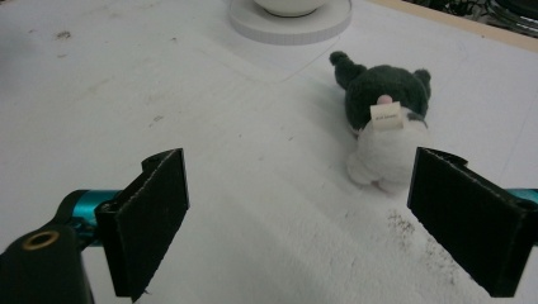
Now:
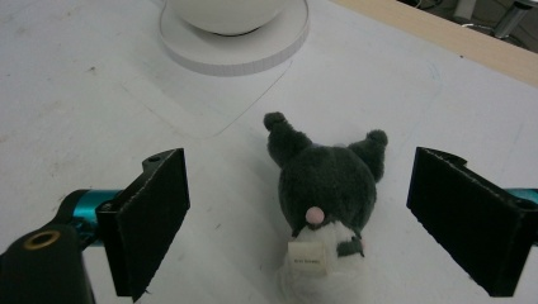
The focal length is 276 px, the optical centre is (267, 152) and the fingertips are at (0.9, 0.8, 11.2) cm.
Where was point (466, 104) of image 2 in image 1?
[490, 66]
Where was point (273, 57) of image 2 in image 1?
[326, 31]
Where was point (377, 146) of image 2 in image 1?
[423, 78]
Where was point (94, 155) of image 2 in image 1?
[181, 92]
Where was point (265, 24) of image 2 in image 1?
[317, 9]
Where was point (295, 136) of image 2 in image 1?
[356, 66]
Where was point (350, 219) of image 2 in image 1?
[412, 107]
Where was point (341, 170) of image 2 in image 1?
[402, 75]
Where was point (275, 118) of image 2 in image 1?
[340, 54]
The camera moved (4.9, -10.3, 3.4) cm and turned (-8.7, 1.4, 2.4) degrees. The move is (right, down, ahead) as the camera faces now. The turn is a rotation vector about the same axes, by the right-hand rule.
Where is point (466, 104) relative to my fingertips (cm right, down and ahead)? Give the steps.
Match in image 1: (490, 66)
Lens distortion: small
Without the rotation = (490, 66) rotated by (8.7, -1.4, -2.4) degrees = (488, 10)
Disparity in y = 10 − 104 = -94 px
Pixels from centre = 10 − 152 = -142 px
Depth = (focal length × move down − pixels from centre × move ahead) ÷ disparity = (276 × (-10.3) − (-142) × 3.4) ÷ (-94) = (-2842.8 − (-482.8)) ÷ (-94) = -2360 ÷ (-94) = 25.1 cm
Right of the camera = (x − centre x) × depth ÷ focal length = (466 − 267) × 25.1 ÷ 276 = 18.1 cm
Down from the camera = (y − centre y) × depth ÷ focal length = (104 − 152) × 25.1 ÷ 276 = -4.4 cm
From the fingertips = (right, down, depth) − fingertips = (18.1, -4.4, 25.1) − (0.9, 0.8, 11.2) = (17.2, -5.2, 13.9) cm
Between the fingers? no
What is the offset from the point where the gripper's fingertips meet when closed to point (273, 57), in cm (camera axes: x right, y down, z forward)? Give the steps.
Match in image 1: (326, 31)
Lens distortion: small
Without the rotation = (326, 31) rotated by (8.7, -1.4, -2.4) degrees = (317, -25)
Disparity in y = -25 − 57 = -82 px
Pixels from centre = -25 − 152 = -177 px
Depth = (focal length × move down − pixels from centre × move ahead) ÷ disparity = (276 × (-10.3) − (-177) × 3.4) ÷ (-82) = (-2842.8 − (-601.8)) ÷ (-82) = -2241 ÷ (-82) = 27.3 cm
Right of the camera = (x − centre x) × depth ÷ focal length = (273 − 267) × 27.3 ÷ 276 = 0.6 cm
Down from the camera = (y − centre y) × depth ÷ focal length = (57 − 152) × 27.3 ÷ 276 = -9.4 cm
From the fingertips = (right, down, depth) − fingertips = (0.6, -9.4, 27.3) − (0.9, 0.8, 11.2) = (-0.3, -10.2, 16.1) cm
Between the fingers? no
